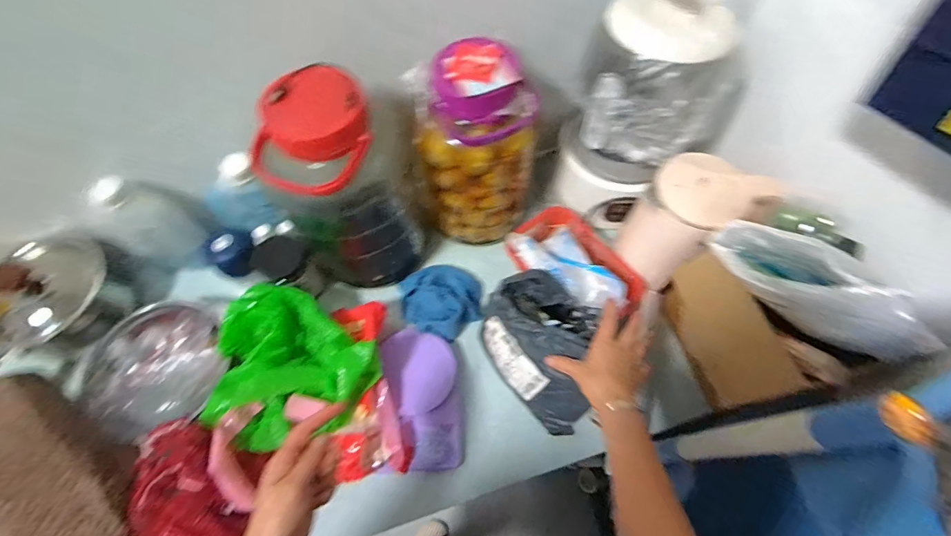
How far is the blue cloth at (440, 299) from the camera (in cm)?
75.2
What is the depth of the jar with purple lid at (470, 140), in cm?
68.2
